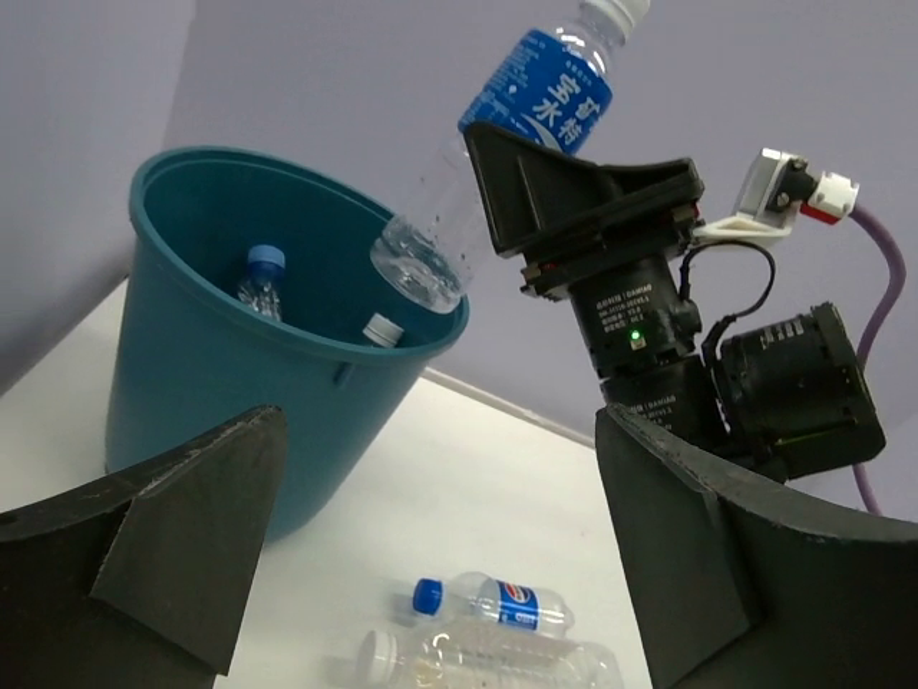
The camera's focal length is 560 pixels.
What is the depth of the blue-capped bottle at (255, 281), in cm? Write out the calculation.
Actual span ≈ 3.2 cm
Edge pixels: (242, 280), (279, 283)
Span in pixels = √((279 - 242)² + (283 - 280)²) = 37 px
Depth = focal length × actual span / span in pixels = 560 × 3.2 / 37 = 48.4 cm
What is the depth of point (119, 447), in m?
0.41
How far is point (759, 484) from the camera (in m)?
0.09
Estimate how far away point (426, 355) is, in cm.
36.8
